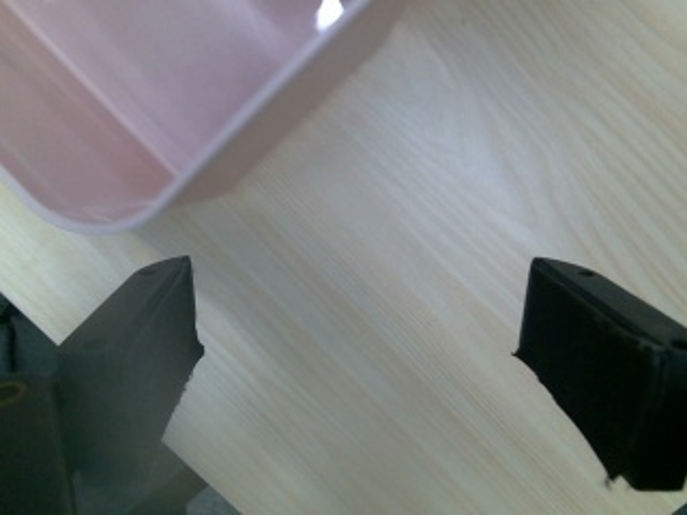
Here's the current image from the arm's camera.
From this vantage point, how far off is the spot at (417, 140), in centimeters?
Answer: Approx. 24.9 cm.
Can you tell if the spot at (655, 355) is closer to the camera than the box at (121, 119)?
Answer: Yep.
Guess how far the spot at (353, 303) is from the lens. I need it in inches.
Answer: Approx. 10.3 in.
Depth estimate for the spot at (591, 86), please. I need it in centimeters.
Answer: Approx. 24.9 cm.
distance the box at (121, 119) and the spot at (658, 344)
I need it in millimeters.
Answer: Approx. 249 mm.
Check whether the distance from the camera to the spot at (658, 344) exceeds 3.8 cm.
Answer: Yep.
